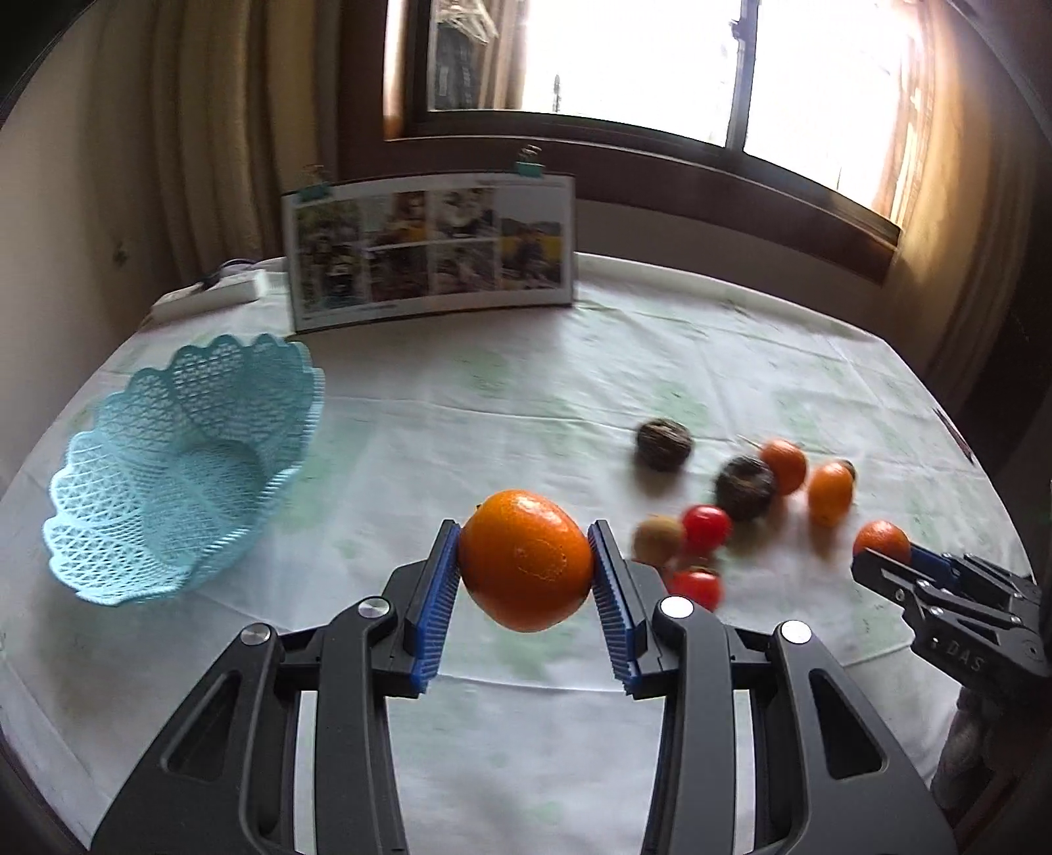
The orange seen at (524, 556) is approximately 39 millimeters in width.
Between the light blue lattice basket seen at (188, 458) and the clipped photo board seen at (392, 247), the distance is 259 millimeters.
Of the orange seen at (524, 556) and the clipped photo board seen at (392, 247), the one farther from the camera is the clipped photo board.
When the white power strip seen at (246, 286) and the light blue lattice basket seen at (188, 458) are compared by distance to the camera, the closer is the light blue lattice basket.
